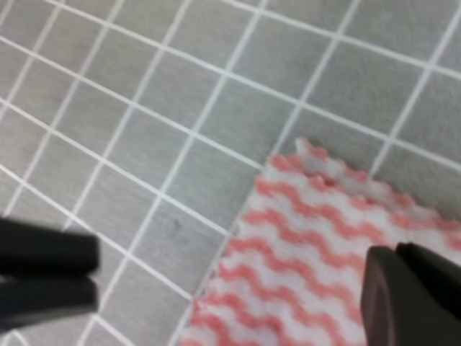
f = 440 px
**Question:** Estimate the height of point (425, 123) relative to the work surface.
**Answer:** 0 cm

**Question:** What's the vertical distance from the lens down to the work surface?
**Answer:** 21 cm

